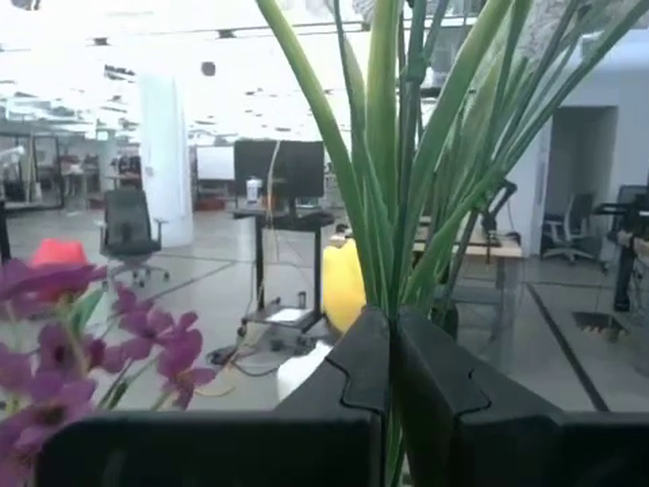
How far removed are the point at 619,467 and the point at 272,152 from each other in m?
3.373

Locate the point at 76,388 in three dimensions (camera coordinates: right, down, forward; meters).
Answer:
(-0.103, 0.060, 0.186)

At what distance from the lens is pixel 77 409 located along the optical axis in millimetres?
180

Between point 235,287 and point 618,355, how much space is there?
347.4 centimetres

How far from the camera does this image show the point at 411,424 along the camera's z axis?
8.0cm

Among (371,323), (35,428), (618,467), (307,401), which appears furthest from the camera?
(35,428)

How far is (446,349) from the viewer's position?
0.076m

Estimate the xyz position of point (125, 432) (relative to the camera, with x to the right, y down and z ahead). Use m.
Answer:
(-0.016, 0.015, 0.035)

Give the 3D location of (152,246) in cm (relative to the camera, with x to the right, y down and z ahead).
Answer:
(-195.7, 4.0, 509.4)

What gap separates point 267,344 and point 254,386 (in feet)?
2.007

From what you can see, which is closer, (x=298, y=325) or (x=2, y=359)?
(x=2, y=359)

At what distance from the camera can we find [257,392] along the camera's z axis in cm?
263.2

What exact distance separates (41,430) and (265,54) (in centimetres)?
508.5

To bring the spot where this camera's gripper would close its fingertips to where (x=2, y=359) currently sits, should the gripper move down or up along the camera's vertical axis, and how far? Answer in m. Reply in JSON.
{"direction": "down", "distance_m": 0.036}

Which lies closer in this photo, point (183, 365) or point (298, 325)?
point (183, 365)

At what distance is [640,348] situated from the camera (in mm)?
2914

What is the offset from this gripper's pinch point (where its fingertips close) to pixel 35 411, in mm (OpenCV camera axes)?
(-131, 48, 70)

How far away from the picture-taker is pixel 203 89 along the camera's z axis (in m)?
4.876

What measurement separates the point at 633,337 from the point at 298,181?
9.043 feet

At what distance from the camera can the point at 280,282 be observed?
4012 millimetres

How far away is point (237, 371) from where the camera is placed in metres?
2.901

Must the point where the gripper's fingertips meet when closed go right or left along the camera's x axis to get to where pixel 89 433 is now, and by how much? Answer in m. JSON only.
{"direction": "left", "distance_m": 0.035}

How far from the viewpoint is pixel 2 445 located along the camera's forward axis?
176 millimetres

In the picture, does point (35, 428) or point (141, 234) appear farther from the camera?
point (141, 234)

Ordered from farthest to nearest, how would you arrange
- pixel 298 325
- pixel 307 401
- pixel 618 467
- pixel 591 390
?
pixel 298 325
pixel 591 390
pixel 307 401
pixel 618 467

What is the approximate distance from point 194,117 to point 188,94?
249mm

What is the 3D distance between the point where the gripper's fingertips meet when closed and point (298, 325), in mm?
3340
